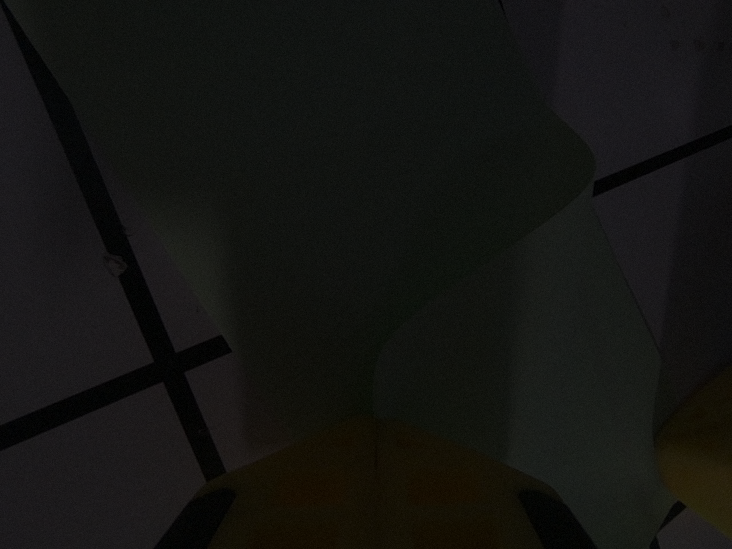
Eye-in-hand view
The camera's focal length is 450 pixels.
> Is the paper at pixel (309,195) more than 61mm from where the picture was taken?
Yes
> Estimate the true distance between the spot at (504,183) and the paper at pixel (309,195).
The straight-line distance between the spot at (504,183) and the paper at pixel (309,195) is 50mm.
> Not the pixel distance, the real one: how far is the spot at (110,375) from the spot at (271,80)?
Measured in 3D, the distance from the spot at (110,375) to the spot at (271,80) is 64mm.
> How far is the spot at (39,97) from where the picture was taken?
The z-distance from the camera to the spot at (39,97) is 76mm.
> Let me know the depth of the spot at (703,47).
The scene depth at the spot at (703,47) is 142mm.
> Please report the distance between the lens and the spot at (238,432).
In this image, the depth of the spot at (238,432) is roughly 88mm.
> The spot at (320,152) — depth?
Measured from the camera, the spot at (320,152) is 94mm away.
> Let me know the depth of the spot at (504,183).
The depth of the spot at (504,183) is 112mm.
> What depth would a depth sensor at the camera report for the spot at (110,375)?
The scene depth at the spot at (110,375) is 80mm.
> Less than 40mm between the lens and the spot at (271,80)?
No
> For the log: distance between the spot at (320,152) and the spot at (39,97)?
A string stretched from the spot at (320,152) to the spot at (39,97) would measure 50mm.
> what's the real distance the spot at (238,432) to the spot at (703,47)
As the crow flies, the spot at (238,432) to the spot at (703,47) is 176mm.
